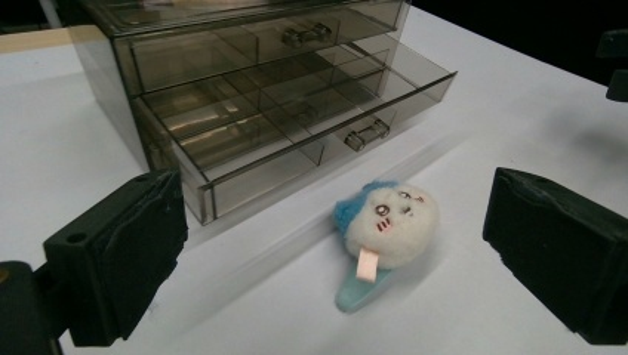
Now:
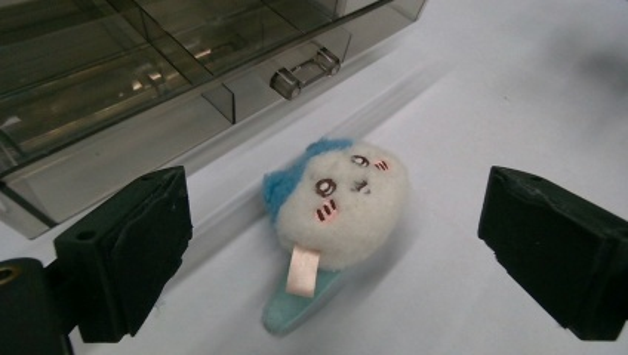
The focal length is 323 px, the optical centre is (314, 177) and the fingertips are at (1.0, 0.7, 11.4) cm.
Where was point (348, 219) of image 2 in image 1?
[399, 231]
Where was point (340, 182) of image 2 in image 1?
[392, 207]
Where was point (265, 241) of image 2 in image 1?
[335, 249]
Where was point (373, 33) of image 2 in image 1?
[410, 110]
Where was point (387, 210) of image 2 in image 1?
[424, 227]
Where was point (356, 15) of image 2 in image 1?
[400, 99]
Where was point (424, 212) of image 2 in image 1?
[449, 239]
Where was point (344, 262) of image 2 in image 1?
[395, 262]
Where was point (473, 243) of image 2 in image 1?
[487, 264]
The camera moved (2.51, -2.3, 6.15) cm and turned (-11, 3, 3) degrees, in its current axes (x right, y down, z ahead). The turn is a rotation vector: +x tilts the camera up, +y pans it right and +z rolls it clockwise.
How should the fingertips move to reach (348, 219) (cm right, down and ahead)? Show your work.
In image 1: (399, 231)
Lens distortion: small
With the camera's turn undone = (399, 231) rotated by (11, -3, -3) degrees = (381, 164)
Shift in y = 164 - 219 = -55 px
Pixels from centre = 164 - 177 = -13 px
Depth = (focal length * move down - pixels from centre * move ahead) / shift = (323 * (-2.3) - (-13) * 6.15) / (-55) = (-742.9 - (-79.95)) / (-55) = -662.95 / (-55) = 12.1 cm
Right of the camera = (x - centre x) * depth / focal length = (348 - 314) * 12.1 / 323 = 1.3 cm
Down from the camera = (y - centre y) * depth / focal length = (219 - 177) * 12.1 / 323 = 1.6 cm
Offset = (right, down, depth) - fingertips = (1.3, 1.6, 12.1) - (1.0, 0.7, 11.4) = (0.3, 0.9, 0.7) cm
Between the fingers? maybe
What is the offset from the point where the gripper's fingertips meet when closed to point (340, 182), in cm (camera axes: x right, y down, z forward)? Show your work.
In image 1: (392, 207)
Lens distortion: small
With the camera's turn undone = (392, 207) rotated by (11, -3, -3) degrees = (374, 141)
Shift in y = 141 - 182 = -41 px
Pixels from centre = 141 - 177 = -36 px
Depth = (focal length * move down - pixels from centre * move ahead) / shift = (323 * (-2.3) - (-36) * 6.15) / (-41) = (-742.9 - (-221.4)) / (-41) = -521.5 / (-41) = 12.7 cm
Right of the camera = (x - centre x) * depth / focal length = (340 - 314) * 12.7 / 323 = 1.0 cm
Down from the camera = (y - centre y) * depth / focal length = (182 - 177) * 12.7 / 323 = 0.2 cm
Offset = (right, down, depth) - fingertips = (1.0, 0.2, 12.7) - (1.0, 0.7, 11.4) = (0.0, -0.5, 1.3) cm
Between the fingers? maybe
